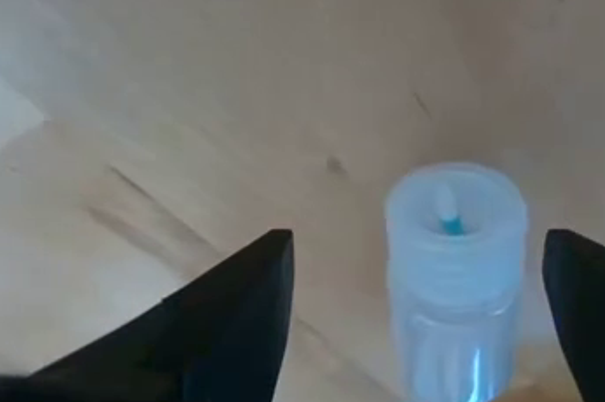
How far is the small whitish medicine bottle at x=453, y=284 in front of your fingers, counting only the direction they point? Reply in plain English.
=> The fingertips would draw even with the small whitish medicine bottle at x=453, y=284 after a forward move of 2.2 cm.
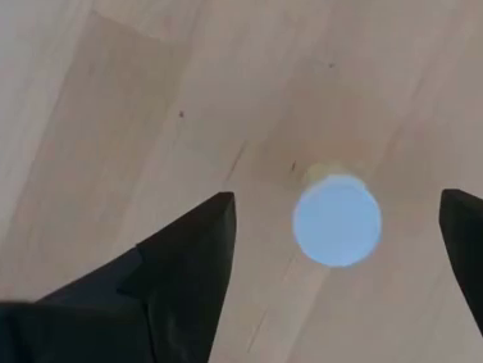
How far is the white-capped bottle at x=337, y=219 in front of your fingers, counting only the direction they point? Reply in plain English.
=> The fingertips would draw even with the white-capped bottle at x=337, y=219 after a forward move of 1.1 cm.
